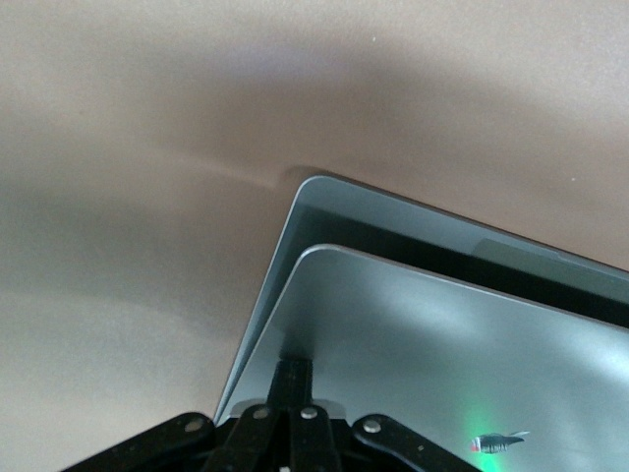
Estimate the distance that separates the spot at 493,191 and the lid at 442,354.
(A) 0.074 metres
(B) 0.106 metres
A

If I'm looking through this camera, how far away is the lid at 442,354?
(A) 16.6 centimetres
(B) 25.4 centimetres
A

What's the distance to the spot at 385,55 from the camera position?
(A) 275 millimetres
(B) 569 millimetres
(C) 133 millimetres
C

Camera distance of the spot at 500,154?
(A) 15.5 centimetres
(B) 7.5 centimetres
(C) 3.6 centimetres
A

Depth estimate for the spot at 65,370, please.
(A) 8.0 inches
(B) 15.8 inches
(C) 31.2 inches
A

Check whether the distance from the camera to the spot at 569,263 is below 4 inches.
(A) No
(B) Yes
A

